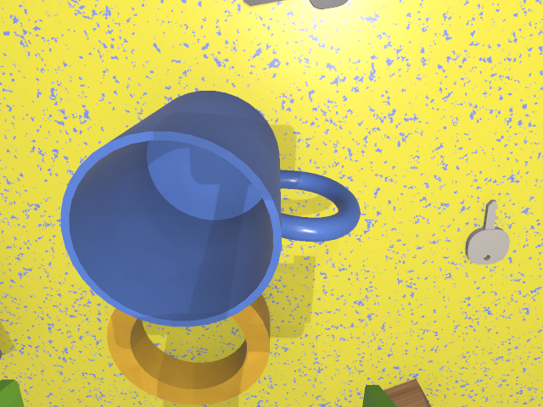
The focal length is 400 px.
range to the mug near x=190, y=212 (millimetres): 242
farther from lens, the key near x=488, y=240 or pixel x=106, y=158: key near x=488, y=240
pixel x=269, y=264 compared to pixel x=368, y=356, nearer: pixel x=269, y=264
camera range to pixel x=27, y=237 (millimetres): 255
camera range to pixel x=495, y=344 (millimetres): 285
distance from camera to pixel x=89, y=5 (millimetres): 202
depth to pixel x=426, y=338 (millimetres): 284
dist the key near x=488, y=240 to pixel x=269, y=264 (millimetres): 168
